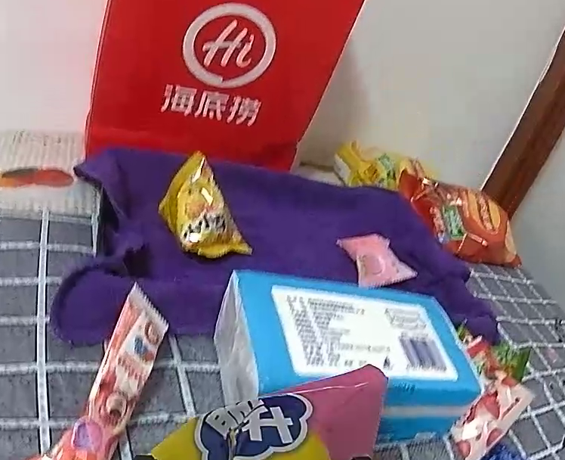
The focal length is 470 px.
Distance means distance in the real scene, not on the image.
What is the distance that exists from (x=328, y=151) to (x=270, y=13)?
0.295 m

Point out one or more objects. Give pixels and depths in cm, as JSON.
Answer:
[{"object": "small pink sweet", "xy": [373, 259], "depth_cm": 42.3}, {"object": "long pink stick packet", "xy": [109, 405], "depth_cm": 20.1}, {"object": "yellow pyramid packet", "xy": [202, 209], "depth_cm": 36.0}, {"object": "red paper bag", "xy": [230, 44], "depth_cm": 41.0}, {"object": "blue box", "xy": [344, 345], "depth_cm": 24.8}, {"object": "purple cloth", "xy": [282, 225], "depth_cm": 45.4}]

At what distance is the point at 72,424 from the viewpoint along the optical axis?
0.207 meters

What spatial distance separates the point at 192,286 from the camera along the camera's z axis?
0.282 metres

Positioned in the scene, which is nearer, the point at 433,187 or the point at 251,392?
the point at 251,392

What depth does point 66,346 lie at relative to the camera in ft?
0.822

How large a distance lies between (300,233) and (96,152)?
0.218 metres

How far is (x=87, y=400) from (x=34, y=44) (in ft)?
1.373

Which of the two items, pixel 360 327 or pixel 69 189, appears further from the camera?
pixel 69 189

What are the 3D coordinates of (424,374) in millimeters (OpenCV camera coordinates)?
(84, 80, 252)

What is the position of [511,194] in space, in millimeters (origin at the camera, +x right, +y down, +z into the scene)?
(426, -87, 797)

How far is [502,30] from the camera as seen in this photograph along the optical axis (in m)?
0.633

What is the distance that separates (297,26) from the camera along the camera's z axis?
16.44 inches

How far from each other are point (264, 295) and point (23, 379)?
0.147 metres

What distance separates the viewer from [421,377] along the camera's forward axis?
0.249m

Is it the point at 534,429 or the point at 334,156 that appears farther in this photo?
the point at 334,156

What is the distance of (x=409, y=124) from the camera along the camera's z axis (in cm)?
69.3

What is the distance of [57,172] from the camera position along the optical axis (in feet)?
1.404
